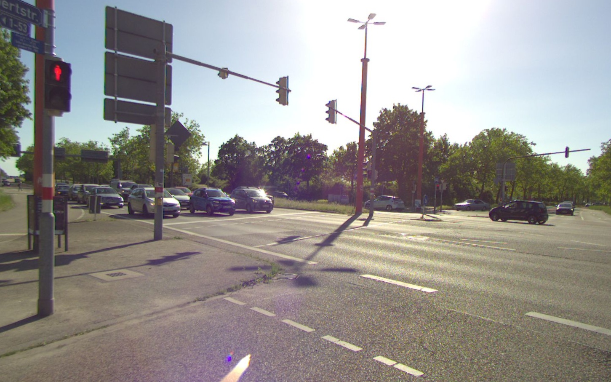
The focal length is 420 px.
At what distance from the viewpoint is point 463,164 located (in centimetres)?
6196

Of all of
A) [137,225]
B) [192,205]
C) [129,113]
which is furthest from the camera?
[192,205]

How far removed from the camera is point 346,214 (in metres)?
26.3

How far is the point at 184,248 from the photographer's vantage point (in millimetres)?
10607

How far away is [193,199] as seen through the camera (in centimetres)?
2507

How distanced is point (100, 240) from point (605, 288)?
1163cm

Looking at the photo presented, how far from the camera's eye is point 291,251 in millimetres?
10742

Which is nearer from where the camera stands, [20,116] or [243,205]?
[243,205]

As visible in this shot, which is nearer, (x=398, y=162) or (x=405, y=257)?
(x=405, y=257)

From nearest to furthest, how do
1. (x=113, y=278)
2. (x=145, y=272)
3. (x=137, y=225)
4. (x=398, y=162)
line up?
1. (x=113, y=278)
2. (x=145, y=272)
3. (x=137, y=225)
4. (x=398, y=162)

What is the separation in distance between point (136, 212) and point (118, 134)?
57.5 m

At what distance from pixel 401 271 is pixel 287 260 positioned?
98.1 inches

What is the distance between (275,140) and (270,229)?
63.9 meters

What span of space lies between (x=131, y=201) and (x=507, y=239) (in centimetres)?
1846

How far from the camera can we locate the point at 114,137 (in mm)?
74428

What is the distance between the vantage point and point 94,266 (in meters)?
7.81

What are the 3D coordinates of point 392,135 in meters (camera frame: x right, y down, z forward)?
(12.42, -7.61, 60.92)

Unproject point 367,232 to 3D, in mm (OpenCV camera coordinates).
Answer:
(2313, 1505, 15789)

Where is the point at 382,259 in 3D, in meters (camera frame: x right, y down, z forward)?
(1.78, 1.53, 9.77)

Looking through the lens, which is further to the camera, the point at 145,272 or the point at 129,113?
the point at 129,113

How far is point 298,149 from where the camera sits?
72253 mm

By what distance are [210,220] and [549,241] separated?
44.5 ft

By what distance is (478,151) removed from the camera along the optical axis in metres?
62.5
